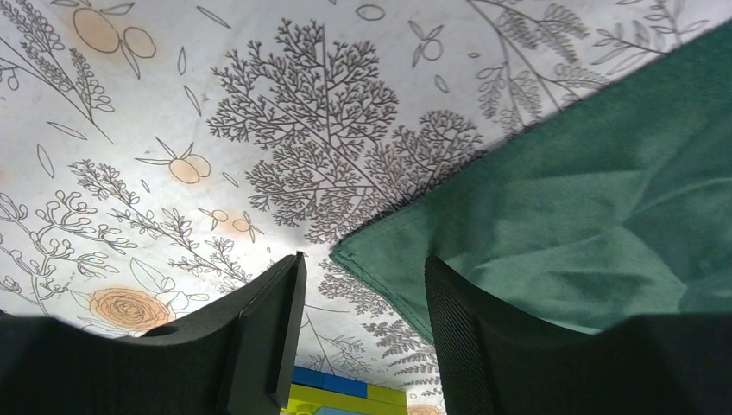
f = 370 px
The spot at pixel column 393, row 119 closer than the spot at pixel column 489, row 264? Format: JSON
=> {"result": true}
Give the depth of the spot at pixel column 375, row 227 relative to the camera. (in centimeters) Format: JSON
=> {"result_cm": 14.8}
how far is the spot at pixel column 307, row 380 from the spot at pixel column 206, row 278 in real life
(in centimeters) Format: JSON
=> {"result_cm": 10.0}
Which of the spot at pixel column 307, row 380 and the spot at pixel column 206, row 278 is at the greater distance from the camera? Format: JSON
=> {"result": "spot at pixel column 307, row 380"}
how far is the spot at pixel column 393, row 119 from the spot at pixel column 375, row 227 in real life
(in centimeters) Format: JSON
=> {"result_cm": 4.6}
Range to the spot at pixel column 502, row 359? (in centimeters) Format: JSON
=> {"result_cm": 6.6}
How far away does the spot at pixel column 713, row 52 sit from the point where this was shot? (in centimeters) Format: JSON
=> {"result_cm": 10.5}
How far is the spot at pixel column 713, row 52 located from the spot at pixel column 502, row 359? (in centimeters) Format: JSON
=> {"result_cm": 11.0}
